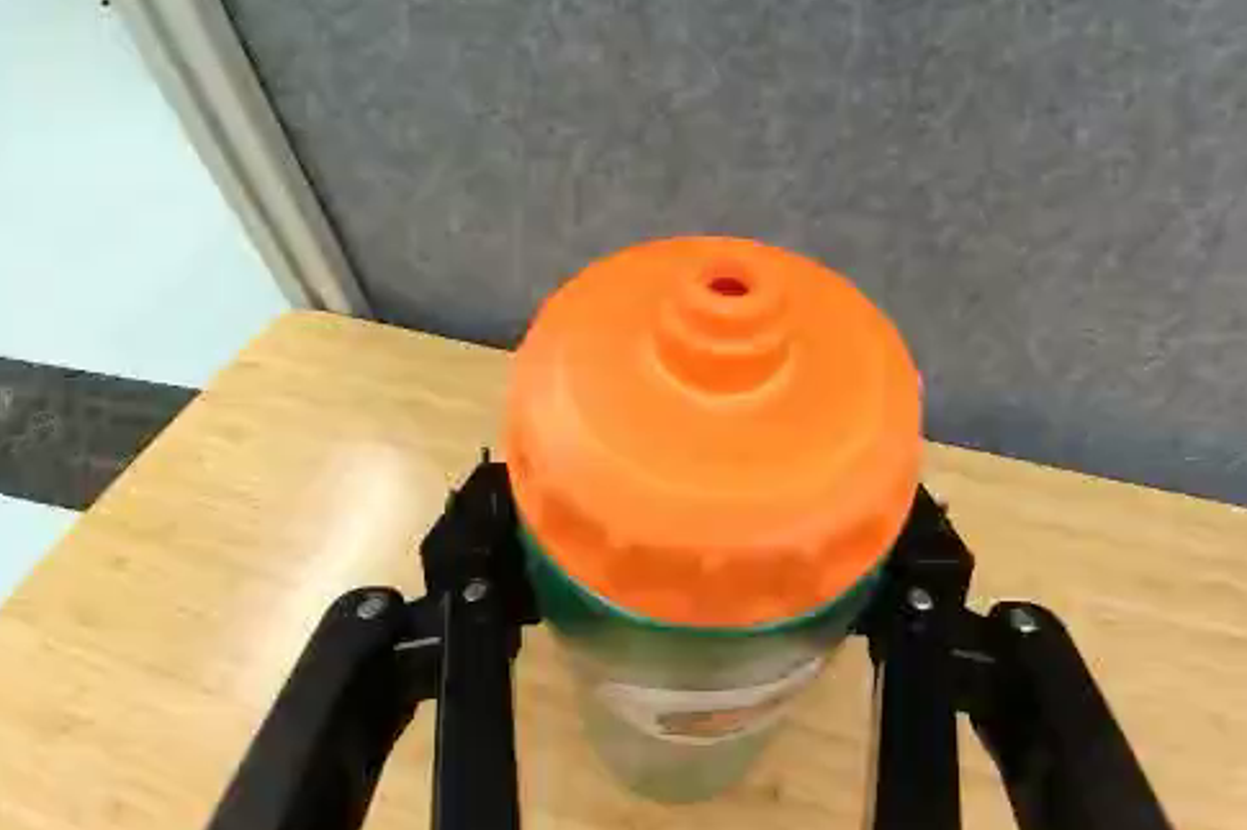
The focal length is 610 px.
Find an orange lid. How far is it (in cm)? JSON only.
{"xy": [713, 417], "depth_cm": 8.7}
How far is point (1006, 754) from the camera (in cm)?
11.3
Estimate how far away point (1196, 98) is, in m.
0.21
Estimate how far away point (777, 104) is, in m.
0.25
